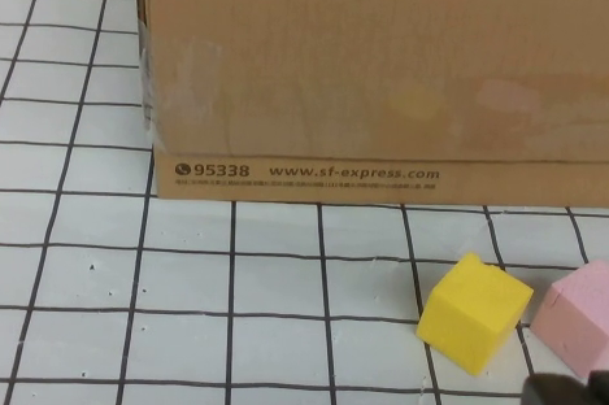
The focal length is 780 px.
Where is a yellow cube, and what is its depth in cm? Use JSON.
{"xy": [474, 309], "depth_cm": 36.5}
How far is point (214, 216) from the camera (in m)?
0.45
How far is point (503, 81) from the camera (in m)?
0.39
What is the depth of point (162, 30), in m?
0.36
